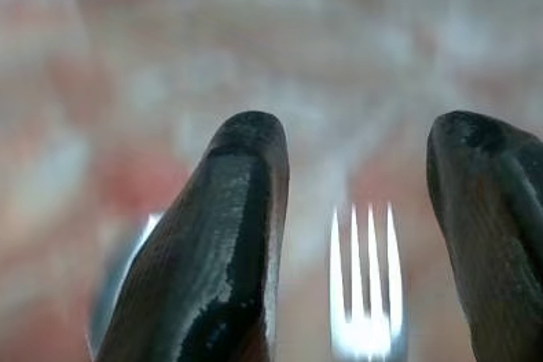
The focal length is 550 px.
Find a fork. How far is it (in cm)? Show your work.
Position in the image: (367, 340)
Edge pixels: (332, 344), (404, 341)
Size in pixels = √((404 − 332)² + (344 − 341)²) = 72 px
True size ≈ 2.2 cm
Depth = focal length × true size ÷ size in pixels = 550 × 2.2 ÷ 72 = 16.8 cm
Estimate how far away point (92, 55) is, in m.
0.363
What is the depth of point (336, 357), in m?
0.165
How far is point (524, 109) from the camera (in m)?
0.269
